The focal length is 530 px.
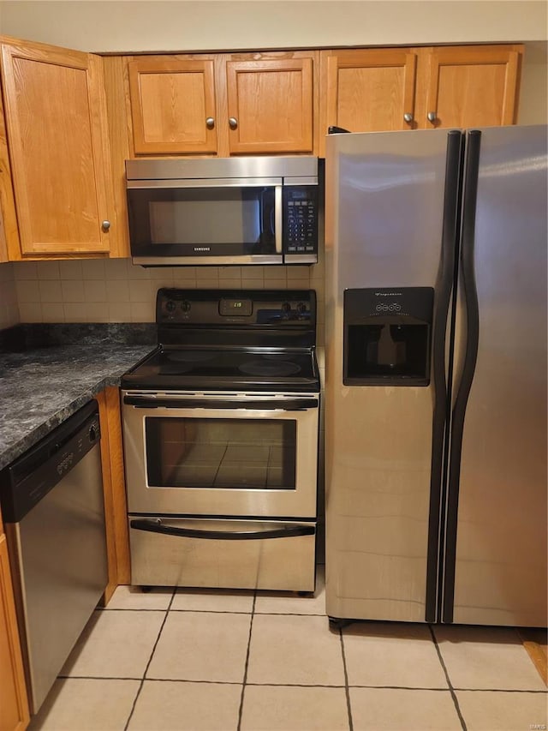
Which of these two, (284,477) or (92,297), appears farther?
(92,297)

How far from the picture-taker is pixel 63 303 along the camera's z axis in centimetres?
265

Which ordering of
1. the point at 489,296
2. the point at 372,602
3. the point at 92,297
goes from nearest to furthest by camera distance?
the point at 489,296
the point at 372,602
the point at 92,297

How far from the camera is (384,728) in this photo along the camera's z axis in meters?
1.60

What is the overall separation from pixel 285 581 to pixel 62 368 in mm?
1252

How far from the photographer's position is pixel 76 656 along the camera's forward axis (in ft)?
6.17

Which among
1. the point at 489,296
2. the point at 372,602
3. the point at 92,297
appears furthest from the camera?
the point at 92,297

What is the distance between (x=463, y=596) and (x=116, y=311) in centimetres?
198

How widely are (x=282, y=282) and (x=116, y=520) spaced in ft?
4.31

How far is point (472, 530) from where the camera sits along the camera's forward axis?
1846mm

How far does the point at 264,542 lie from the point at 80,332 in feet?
4.53

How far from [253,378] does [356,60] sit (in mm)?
1299

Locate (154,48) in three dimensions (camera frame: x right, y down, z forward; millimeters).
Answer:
(-473, -1254, 2090)

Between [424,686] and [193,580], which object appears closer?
[424,686]

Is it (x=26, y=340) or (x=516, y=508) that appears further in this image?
(x=26, y=340)

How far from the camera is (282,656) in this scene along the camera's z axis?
1879 mm

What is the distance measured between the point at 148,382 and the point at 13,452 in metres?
0.71

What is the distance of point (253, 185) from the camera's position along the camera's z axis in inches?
82.9

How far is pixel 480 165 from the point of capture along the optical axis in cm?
159

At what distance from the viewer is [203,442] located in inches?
82.4

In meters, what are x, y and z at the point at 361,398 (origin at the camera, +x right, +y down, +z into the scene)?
(0.30, 0.11, 1.80)

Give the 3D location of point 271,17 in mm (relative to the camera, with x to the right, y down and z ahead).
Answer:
(-8, -1364, 2070)

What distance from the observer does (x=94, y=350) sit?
2.48 metres
